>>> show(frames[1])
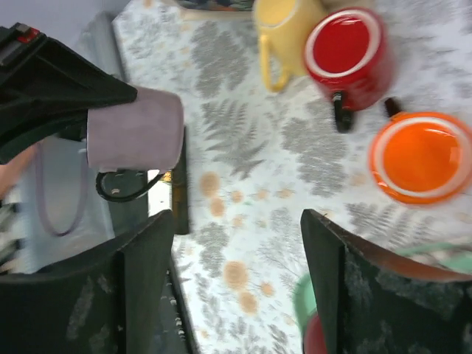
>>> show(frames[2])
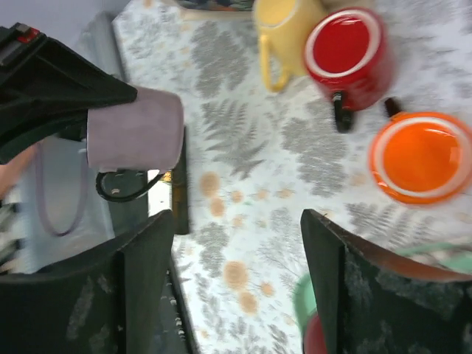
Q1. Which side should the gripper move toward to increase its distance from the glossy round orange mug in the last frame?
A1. Left

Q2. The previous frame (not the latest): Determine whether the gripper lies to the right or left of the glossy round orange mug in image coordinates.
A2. Left

